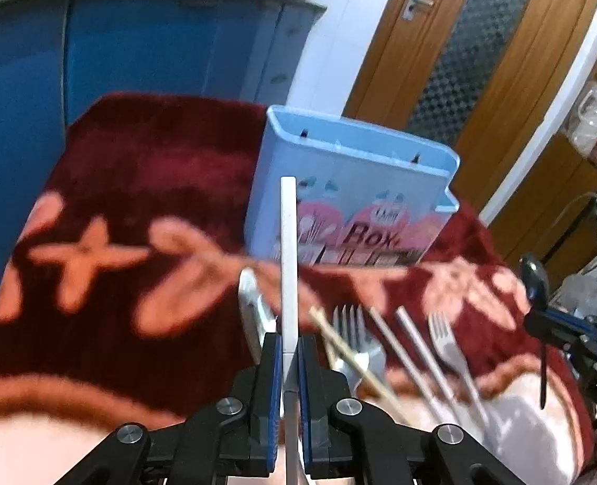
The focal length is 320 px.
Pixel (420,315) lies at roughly 10.7 inches from the camera.
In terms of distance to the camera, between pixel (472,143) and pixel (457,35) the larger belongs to pixel (472,143).
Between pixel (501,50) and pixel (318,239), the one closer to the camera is pixel (318,239).
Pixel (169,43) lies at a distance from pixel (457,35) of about 47.3 inches.
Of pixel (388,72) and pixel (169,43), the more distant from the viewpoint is pixel (388,72).
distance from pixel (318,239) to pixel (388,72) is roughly 54.3 inches
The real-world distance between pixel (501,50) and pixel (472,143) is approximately 19.5 inches.
